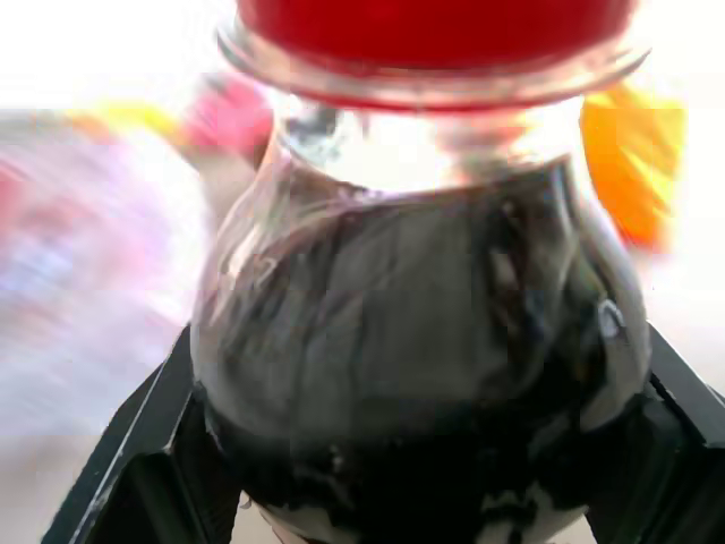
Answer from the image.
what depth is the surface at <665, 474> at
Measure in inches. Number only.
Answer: 2.3
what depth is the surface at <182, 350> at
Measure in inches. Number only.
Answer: 2.9
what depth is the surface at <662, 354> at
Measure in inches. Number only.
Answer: 2.7
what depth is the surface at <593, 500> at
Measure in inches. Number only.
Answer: 2.6
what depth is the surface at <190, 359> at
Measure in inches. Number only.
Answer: 2.8
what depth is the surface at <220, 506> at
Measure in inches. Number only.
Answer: 2.6
